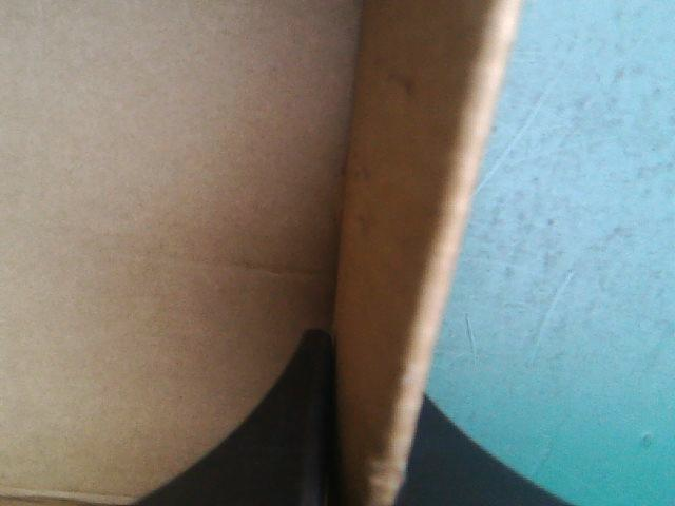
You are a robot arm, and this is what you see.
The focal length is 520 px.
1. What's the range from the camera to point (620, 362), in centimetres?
17.4
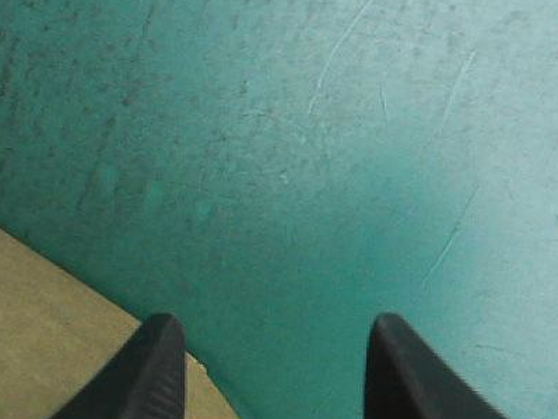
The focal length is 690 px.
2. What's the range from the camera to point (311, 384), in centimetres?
27.5
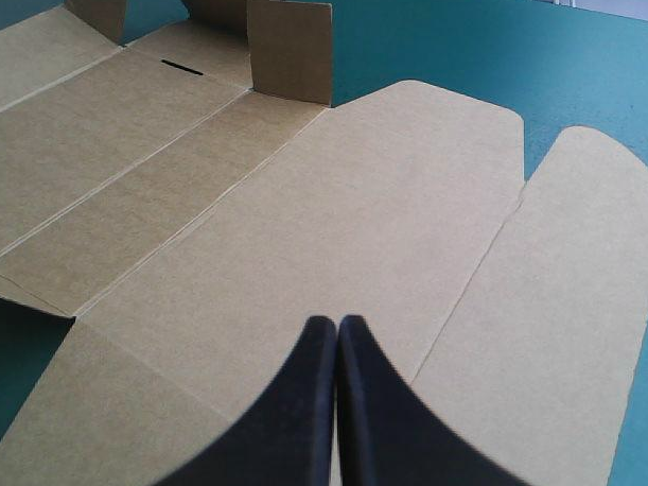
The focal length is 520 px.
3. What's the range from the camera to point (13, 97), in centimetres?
51.5
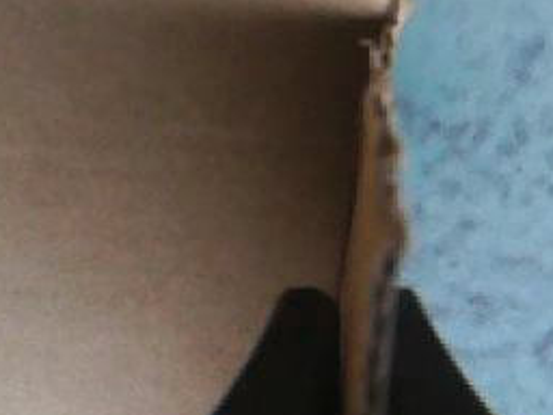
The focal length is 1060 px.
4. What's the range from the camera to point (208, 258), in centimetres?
15.4
